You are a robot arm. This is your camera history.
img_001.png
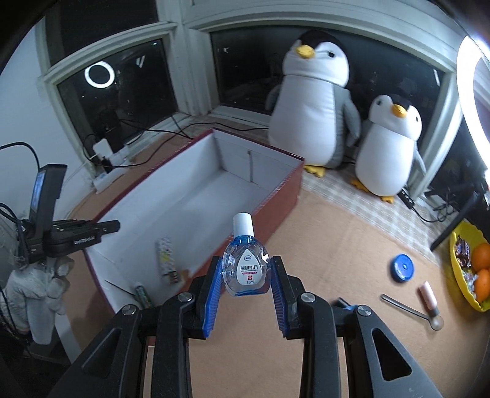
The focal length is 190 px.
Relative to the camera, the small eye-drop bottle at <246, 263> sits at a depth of 110 millimetres.
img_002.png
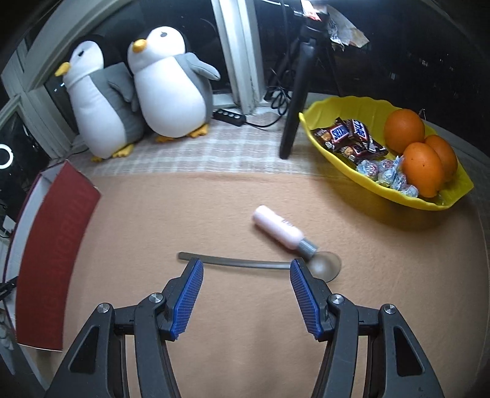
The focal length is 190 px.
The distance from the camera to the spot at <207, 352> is 141 millimetres.
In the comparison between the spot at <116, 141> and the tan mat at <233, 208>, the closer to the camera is the tan mat at <233, 208>.
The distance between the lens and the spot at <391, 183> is 171 millimetres.
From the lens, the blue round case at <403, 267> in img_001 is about 222 millimetres away.
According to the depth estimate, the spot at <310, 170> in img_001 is 379 millimetres from the camera.
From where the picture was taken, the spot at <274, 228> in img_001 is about 285 millimetres away.
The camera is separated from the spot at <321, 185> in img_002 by 213 millimetres.
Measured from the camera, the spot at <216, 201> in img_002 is 223 millimetres away.
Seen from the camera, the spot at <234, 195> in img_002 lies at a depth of 224 millimetres.
